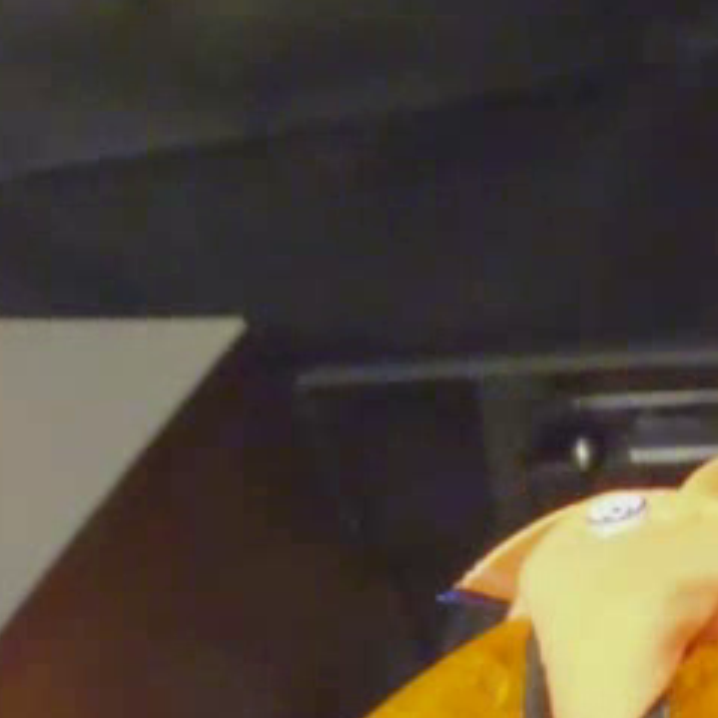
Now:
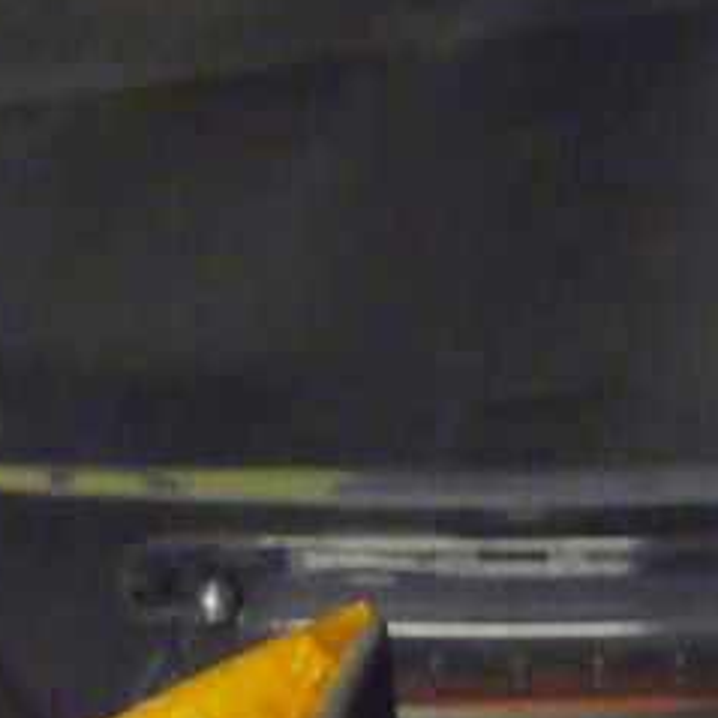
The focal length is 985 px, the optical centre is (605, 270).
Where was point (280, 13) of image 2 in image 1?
[571, 31]
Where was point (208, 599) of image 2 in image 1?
[580, 452]
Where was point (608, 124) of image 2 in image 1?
out of view
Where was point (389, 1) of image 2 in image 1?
[661, 17]
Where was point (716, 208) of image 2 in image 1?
out of view
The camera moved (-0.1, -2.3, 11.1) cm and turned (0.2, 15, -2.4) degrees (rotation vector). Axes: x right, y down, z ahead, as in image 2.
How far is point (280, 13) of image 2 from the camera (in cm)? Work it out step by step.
Match in image 1: (571, 31)
Lens distortion: too large to triangulate
Depth ≈ 52.9 cm
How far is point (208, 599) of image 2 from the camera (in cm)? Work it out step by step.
Match in image 1: (580, 452)
Lens distortion: too large to triangulate
Depth ≈ 21.4 cm
